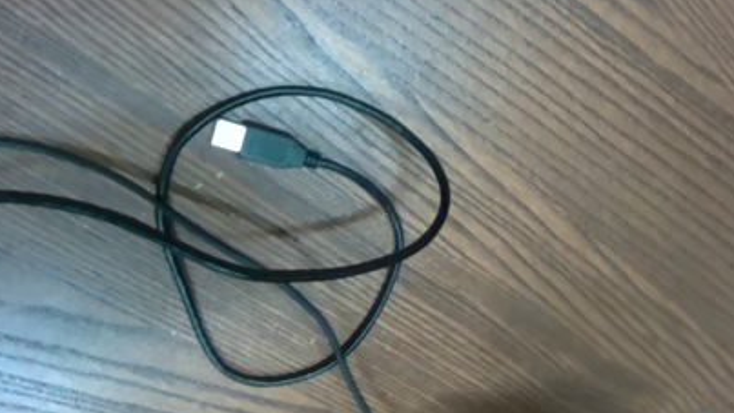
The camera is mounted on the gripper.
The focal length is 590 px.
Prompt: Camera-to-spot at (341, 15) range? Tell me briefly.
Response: I'd say 28 centimetres.

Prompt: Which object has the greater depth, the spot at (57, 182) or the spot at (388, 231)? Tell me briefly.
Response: The spot at (388, 231) is more distant.

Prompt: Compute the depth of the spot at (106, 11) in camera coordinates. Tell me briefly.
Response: Close to 25 centimetres.

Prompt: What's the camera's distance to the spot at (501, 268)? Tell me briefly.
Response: Somewhere near 33 centimetres.

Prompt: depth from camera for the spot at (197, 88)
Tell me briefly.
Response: Estimated at 27 centimetres.

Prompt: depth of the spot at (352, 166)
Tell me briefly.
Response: It's about 29 centimetres away.

